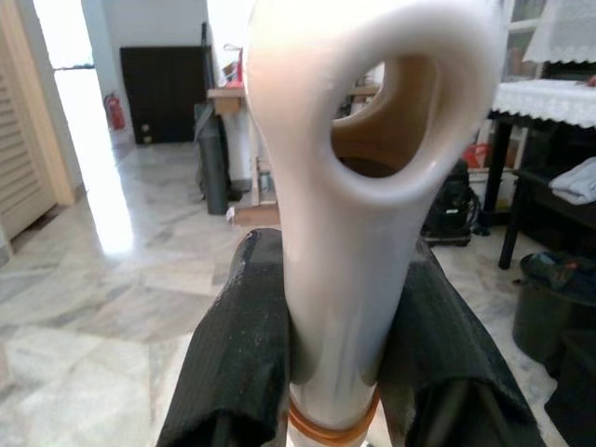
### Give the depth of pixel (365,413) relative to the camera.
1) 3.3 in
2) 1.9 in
1)

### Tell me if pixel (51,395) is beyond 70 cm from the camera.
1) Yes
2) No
1)

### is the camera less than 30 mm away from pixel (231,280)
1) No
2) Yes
1)

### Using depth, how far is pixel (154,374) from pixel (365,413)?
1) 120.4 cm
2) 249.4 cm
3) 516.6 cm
1)

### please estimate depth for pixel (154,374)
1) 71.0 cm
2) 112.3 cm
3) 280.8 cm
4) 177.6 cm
2)

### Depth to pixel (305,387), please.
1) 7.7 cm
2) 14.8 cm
1)

